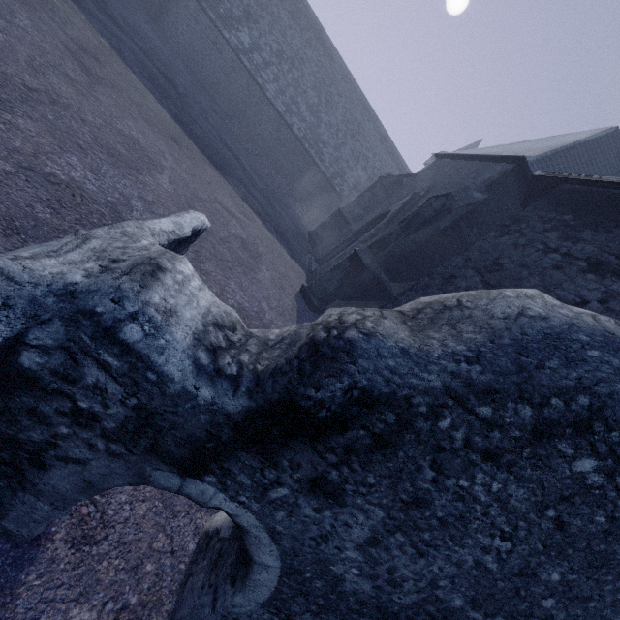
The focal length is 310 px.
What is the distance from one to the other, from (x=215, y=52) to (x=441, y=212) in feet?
65.4

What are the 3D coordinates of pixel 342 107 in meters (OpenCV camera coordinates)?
(2.55, -15.97, 24.39)

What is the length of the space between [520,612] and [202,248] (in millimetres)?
6804

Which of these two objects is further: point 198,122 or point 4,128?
point 198,122

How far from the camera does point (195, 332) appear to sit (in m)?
1.67

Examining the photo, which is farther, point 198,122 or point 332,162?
point 332,162

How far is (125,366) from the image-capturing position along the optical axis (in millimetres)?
1390

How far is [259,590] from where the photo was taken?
7.04 ft

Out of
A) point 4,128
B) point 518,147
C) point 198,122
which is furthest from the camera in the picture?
point 198,122

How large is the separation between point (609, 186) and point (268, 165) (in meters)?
18.0

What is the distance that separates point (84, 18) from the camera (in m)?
9.15

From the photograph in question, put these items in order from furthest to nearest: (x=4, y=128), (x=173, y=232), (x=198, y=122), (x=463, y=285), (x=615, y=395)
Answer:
(x=198, y=122) → (x=463, y=285) → (x=4, y=128) → (x=173, y=232) → (x=615, y=395)

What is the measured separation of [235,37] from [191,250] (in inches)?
829

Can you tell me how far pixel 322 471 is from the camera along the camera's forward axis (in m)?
1.69

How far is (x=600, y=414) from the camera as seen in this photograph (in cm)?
145

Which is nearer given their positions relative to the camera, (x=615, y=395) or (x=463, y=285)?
(x=615, y=395)

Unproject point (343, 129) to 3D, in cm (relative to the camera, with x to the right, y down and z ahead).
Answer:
(260, -1406, 2412)

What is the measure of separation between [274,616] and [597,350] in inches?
109

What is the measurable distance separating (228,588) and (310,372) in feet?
6.81

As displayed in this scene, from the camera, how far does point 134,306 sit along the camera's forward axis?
55.6 inches

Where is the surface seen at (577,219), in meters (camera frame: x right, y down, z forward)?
(5.55, -1.88, 6.43)

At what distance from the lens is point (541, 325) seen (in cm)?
158

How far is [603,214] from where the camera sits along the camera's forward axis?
6066 millimetres
